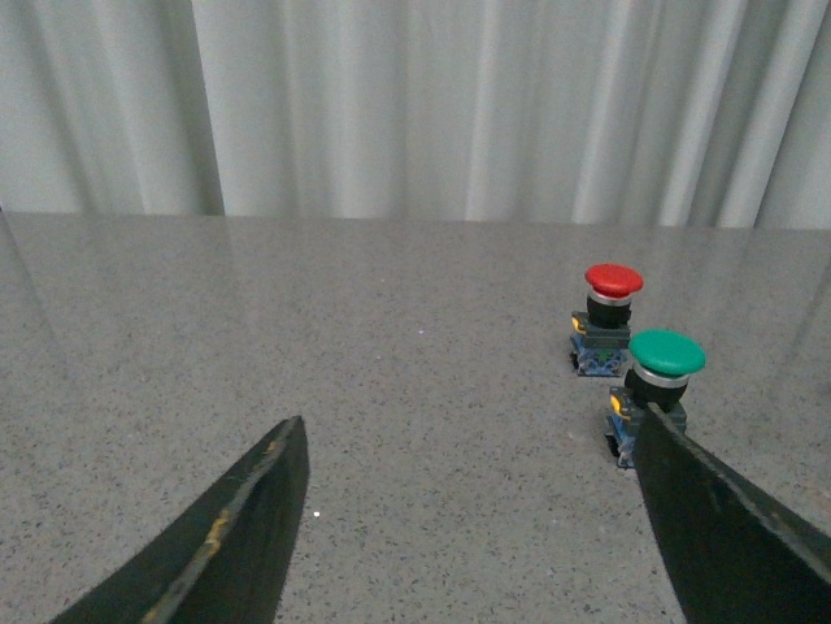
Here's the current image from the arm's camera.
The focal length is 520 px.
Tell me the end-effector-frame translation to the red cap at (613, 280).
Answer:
12.4 centimeters to the right, 8.5 centimeters down, 23.7 centimeters forward
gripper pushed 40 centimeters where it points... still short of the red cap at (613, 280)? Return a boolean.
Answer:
false
